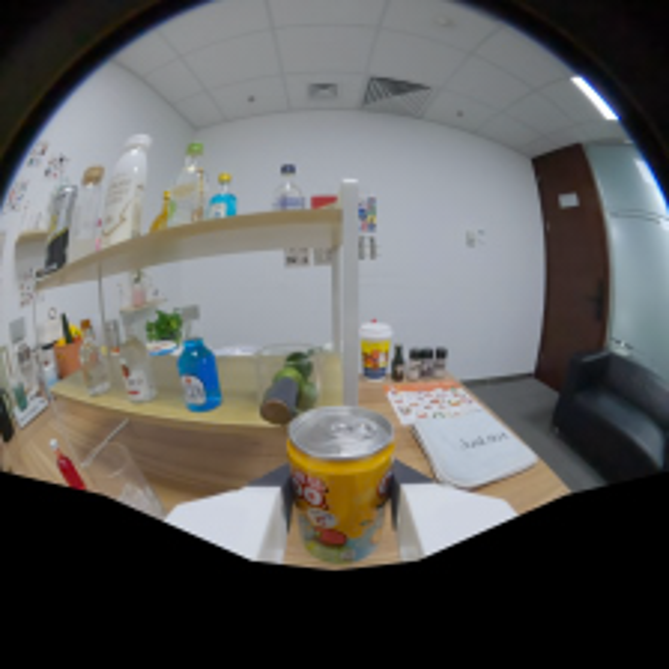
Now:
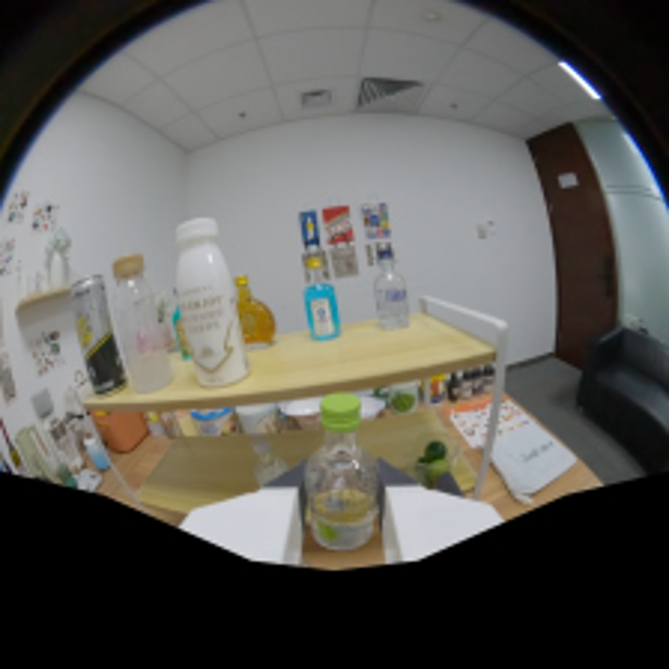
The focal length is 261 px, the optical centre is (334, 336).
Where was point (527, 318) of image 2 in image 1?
[508, 333]
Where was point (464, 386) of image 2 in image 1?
[410, 365]
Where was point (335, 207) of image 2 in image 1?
[325, 196]
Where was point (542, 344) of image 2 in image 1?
[521, 364]
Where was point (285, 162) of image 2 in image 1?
[284, 148]
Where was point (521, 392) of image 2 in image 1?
[493, 407]
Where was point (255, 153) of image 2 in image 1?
[257, 137]
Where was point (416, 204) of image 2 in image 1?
[406, 203]
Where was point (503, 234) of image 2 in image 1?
[493, 245]
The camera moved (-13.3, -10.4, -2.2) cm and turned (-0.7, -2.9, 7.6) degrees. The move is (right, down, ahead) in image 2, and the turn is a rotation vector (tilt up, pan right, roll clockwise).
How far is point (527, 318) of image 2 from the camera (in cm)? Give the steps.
Match in image 1: (508, 333)
Lens distortion: too large to triangulate
Depth by eye: about 211.0 cm
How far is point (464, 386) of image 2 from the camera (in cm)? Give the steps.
Match in image 1: (410, 365)
Lens distortion: too large to triangulate
Depth by eye: about 68.3 cm
